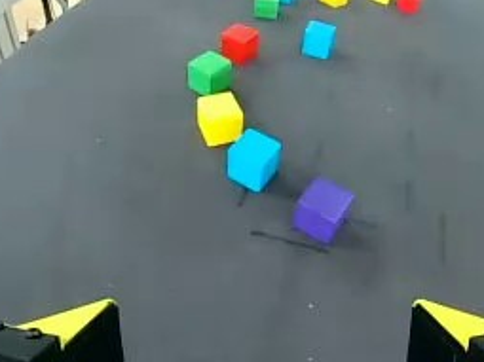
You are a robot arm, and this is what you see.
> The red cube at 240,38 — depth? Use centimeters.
Approximately 40.2 centimeters.
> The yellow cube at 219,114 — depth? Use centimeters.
Approximately 31.8 centimeters.
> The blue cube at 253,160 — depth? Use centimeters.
Approximately 29.3 centimeters.
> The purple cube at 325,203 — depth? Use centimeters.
Approximately 27.0 centimeters.
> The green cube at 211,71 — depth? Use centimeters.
Approximately 36.0 centimeters.
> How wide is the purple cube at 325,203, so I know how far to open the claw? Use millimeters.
Approximately 32 millimeters.
